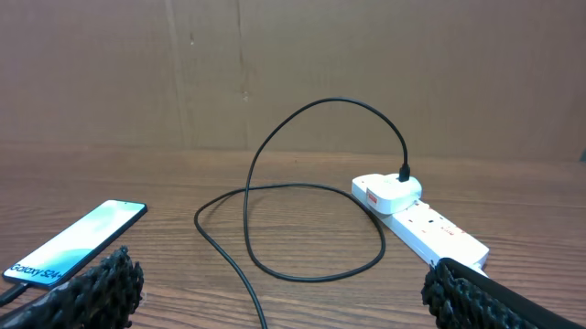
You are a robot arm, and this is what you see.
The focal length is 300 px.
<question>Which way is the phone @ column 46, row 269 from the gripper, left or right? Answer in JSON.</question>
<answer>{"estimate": "left"}</answer>
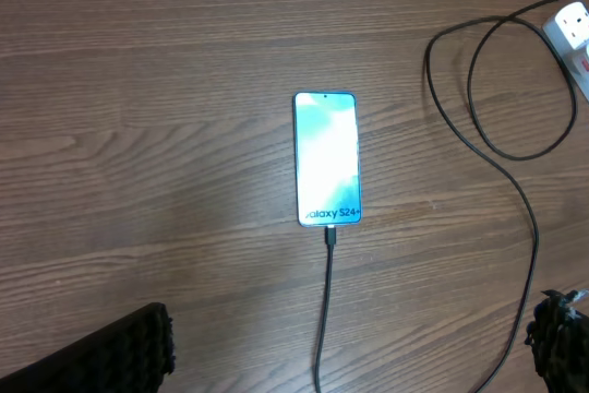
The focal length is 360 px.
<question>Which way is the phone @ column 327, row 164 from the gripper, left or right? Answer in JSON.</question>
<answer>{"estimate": "left"}</answer>
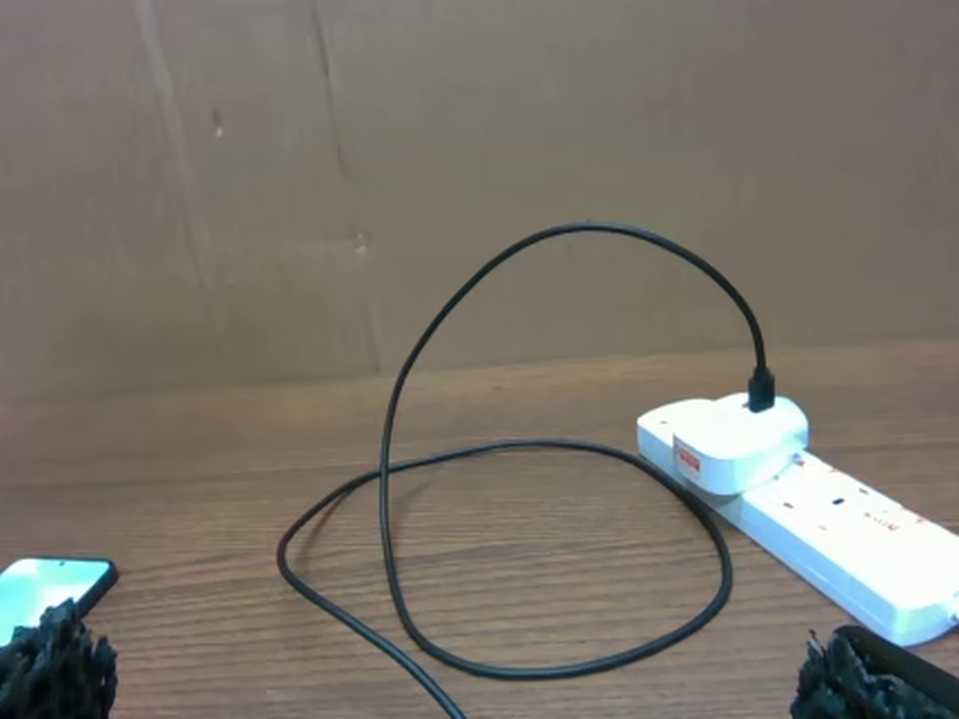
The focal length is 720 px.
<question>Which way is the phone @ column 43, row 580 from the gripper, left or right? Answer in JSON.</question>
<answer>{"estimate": "left"}</answer>
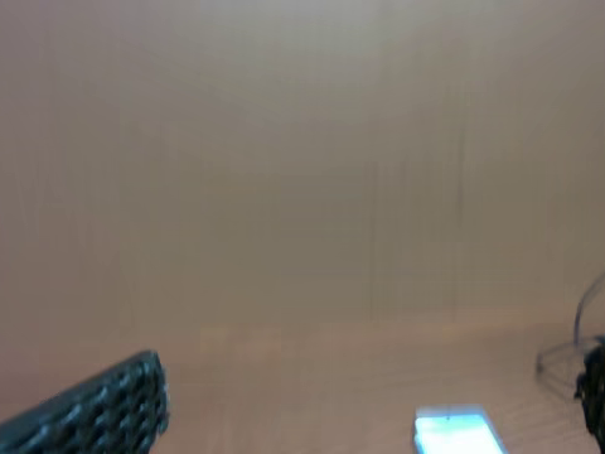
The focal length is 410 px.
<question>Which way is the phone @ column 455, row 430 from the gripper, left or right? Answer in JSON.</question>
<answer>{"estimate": "right"}</answer>
